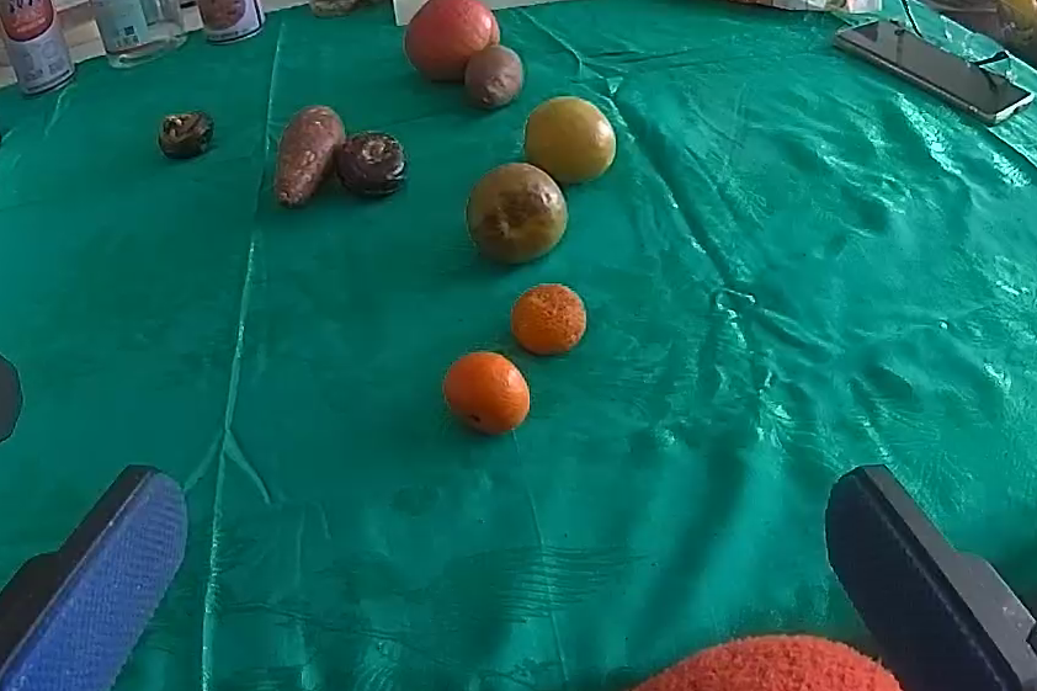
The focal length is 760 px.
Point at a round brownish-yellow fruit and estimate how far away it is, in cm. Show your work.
Position in the image: (568, 136)
Edge pixels: (525, 139), (615, 139)
Apparent size = 615 - 525 = 90 px
Physical size ≈ 5.0 cm
Depth = focal length * physical size / apparent size = 760 * 5.0 / 90 = 42.2 cm
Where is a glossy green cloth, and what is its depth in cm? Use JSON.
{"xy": [822, 275], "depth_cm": 34.3}
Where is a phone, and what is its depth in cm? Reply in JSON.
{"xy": [891, 47], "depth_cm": 53.1}
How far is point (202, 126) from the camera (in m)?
0.501
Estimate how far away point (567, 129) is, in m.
0.408
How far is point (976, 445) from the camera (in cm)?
25.4
